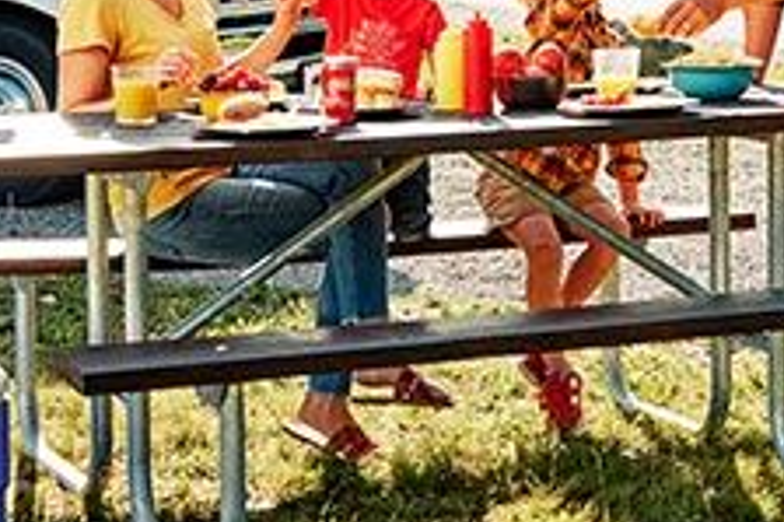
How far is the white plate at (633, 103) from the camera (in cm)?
571.9
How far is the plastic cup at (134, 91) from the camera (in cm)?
543.0
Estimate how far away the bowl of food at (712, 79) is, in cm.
595.7
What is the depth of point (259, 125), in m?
5.277
